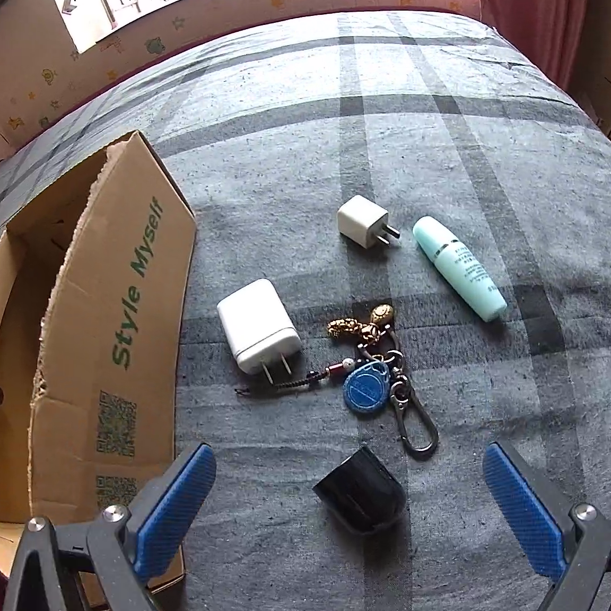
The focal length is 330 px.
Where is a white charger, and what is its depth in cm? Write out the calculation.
Location: (261, 333)
Opposite edges: (231, 349), (290, 319)
Size in pixels = √((290 - 231)² + (349 - 319)²) = 66 px
Physical size ≈ 4.2 cm
Distance from the camera = focal length × physical size / size in pixels = 330 × 4.2 / 66 = 21.0 cm
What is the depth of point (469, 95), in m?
0.312
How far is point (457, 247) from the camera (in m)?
0.205
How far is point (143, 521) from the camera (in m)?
0.063
